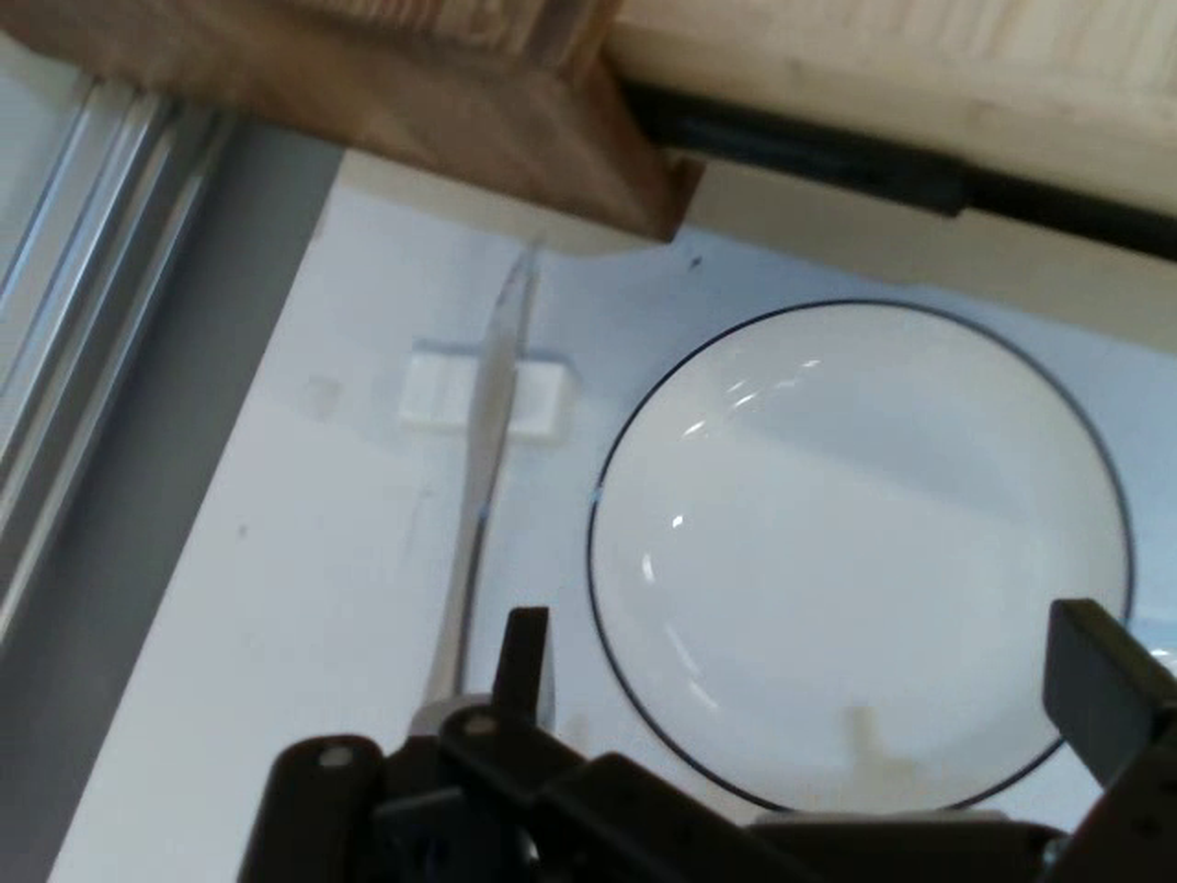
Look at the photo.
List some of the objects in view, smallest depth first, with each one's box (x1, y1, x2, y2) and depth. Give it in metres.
brown wooden box: [0, 0, 1177, 237], 0.381 m
white plate: [588, 304, 1131, 811], 0.411 m
silver table knife: [425, 243, 539, 705], 0.462 m

